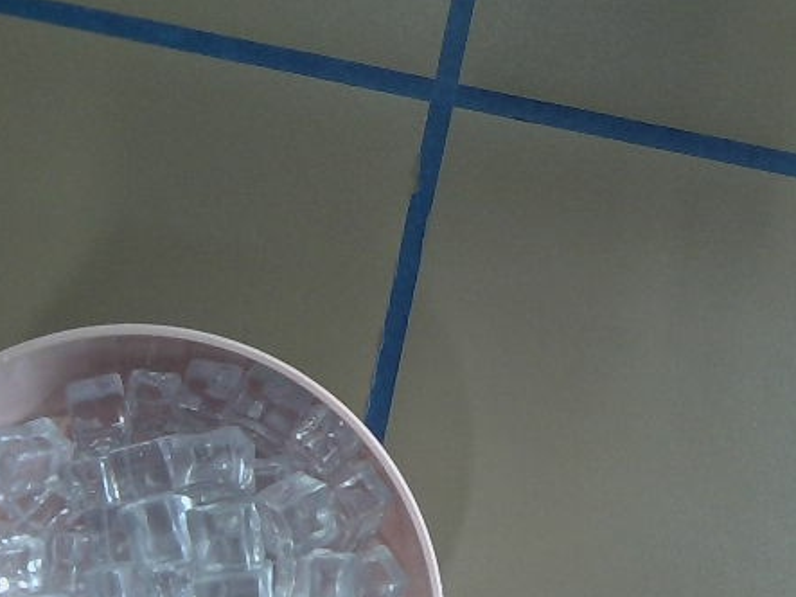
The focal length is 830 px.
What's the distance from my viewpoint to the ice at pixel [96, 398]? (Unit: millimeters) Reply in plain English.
The estimated depth of the ice at pixel [96, 398] from the camera is 314mm.
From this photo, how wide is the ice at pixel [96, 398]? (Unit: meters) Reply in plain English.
Width-wise, the ice at pixel [96, 398] comes in at 0.020m.
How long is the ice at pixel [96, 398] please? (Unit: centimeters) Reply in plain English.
The true length of the ice at pixel [96, 398], not its pixel size, is 2.8cm.
